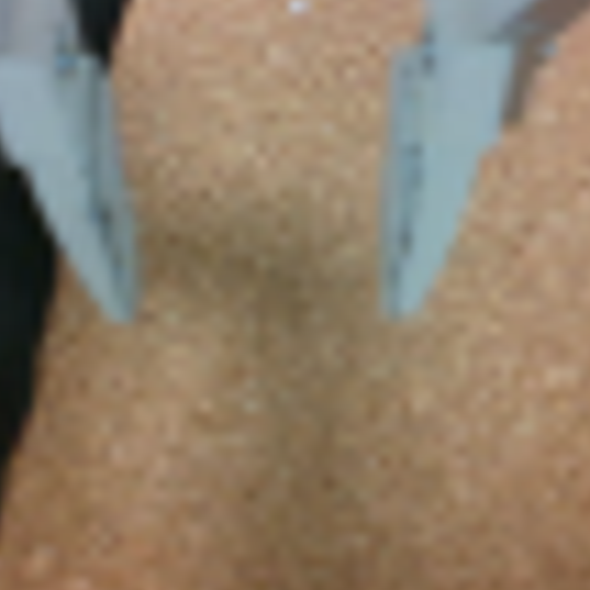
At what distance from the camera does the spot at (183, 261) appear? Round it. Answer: 35cm
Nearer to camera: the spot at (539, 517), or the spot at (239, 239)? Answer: the spot at (539, 517)
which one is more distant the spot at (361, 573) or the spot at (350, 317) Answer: the spot at (350, 317)
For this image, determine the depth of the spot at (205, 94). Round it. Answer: 39cm
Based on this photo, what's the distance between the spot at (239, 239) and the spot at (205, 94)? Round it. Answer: 6cm
